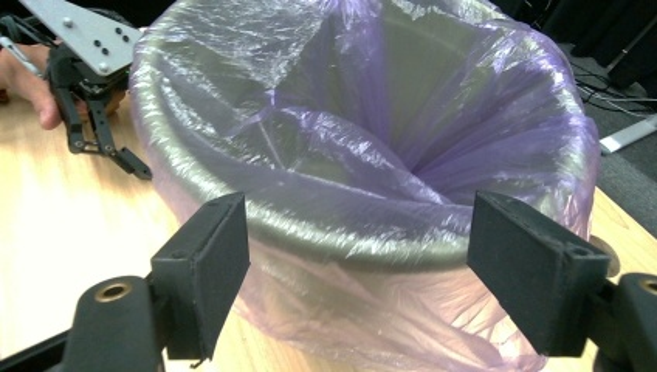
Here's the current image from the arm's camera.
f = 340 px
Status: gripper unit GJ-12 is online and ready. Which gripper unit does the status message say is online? GJ-12
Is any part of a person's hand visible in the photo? Yes, part of a hand is visible at the left edge.
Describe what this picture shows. A bin lined with a thin, see-through bag stands on a light wooden surface between two dark gripper jaws, with part of a hand and a mechanical device at the left.
depth of the spot at pixel (75,86)
Answer in cm. Approx. 29.6 centimetres.
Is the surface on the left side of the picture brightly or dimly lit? Brightly lit
